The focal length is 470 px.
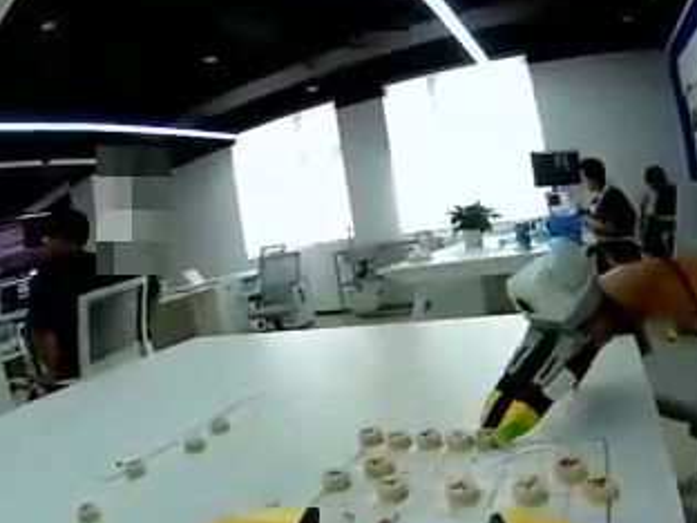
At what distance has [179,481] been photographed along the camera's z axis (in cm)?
44.4

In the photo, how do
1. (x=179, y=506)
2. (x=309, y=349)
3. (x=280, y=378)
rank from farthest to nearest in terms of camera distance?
(x=309, y=349) → (x=280, y=378) → (x=179, y=506)

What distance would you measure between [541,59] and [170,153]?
4957 millimetres

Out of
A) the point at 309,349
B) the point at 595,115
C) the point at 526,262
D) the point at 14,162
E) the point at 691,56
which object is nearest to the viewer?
the point at 309,349

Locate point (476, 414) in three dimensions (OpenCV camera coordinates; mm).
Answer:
(143, 171, 495)

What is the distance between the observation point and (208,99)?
490.4 cm

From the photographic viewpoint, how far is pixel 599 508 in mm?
271

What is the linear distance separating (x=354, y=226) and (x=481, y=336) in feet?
14.988

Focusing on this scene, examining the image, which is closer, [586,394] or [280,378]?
[586,394]

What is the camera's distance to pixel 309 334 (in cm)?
113.3

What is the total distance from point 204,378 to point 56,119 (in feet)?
13.782

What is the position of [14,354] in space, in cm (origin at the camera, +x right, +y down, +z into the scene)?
(-335.9, 83.2, 379.3)

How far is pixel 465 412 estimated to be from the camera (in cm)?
50.7

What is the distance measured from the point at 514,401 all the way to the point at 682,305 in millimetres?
207

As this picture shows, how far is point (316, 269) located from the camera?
543.2cm

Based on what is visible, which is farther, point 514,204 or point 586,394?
point 514,204

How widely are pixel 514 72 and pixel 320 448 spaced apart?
4849 mm

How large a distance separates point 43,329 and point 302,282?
3.116 meters

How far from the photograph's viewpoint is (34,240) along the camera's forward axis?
2734 millimetres

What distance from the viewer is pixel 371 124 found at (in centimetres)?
518.6

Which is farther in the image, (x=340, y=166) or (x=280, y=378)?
(x=340, y=166)

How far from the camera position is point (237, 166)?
19.861 ft

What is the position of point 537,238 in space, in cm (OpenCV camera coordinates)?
(106.2, -14.3, 252.6)
